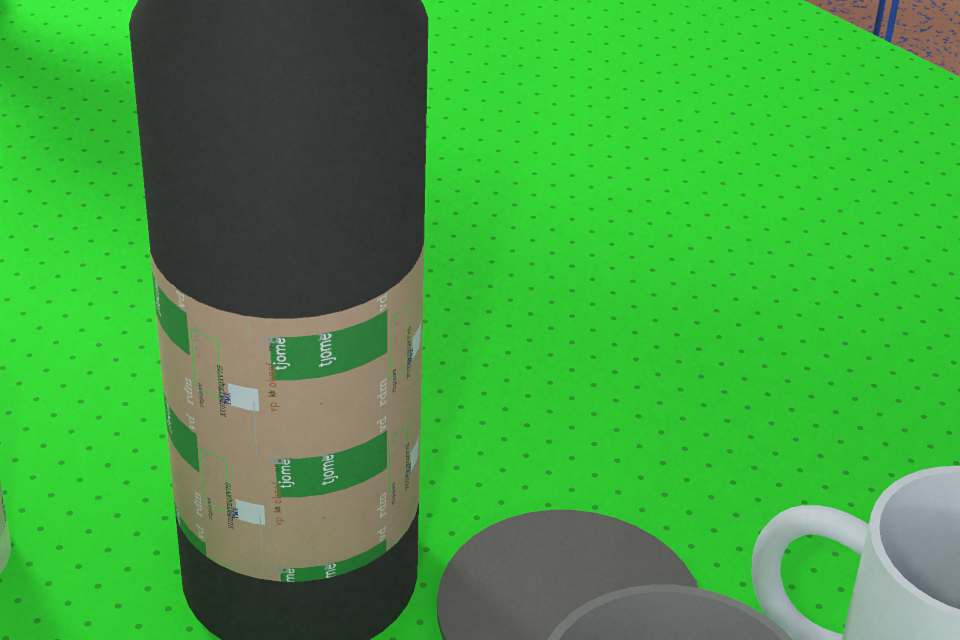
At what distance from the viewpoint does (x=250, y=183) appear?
529mm

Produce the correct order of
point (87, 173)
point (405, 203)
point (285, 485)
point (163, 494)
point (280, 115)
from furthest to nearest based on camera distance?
1. point (87, 173)
2. point (163, 494)
3. point (285, 485)
4. point (405, 203)
5. point (280, 115)

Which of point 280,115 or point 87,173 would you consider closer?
point 280,115

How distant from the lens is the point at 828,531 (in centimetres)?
60.5

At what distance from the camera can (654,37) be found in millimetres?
1008

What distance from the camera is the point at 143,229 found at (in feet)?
2.802

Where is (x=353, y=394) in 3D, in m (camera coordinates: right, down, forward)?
(-0.040, 0.024, 0.587)

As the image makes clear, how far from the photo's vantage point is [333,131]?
52.2cm

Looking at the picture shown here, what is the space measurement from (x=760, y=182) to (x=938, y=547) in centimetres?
31.0

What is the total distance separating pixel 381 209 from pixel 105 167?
376mm

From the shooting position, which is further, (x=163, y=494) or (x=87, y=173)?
(x=87, y=173)

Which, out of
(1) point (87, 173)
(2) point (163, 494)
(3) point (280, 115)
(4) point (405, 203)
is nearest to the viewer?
(3) point (280, 115)

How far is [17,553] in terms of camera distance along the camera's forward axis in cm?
69.2

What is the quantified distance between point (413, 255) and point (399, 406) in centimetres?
5.7

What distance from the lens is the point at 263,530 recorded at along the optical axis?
617mm

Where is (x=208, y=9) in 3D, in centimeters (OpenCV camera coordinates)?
(-7.5, -8.6, 51.0)

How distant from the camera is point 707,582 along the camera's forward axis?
693mm

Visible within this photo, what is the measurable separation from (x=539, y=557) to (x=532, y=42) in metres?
0.388

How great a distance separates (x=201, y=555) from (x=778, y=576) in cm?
19.9

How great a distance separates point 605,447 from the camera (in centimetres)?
74.9

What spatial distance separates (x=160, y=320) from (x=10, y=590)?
0.485 feet

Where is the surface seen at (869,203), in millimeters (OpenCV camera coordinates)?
(188, -56, 891)
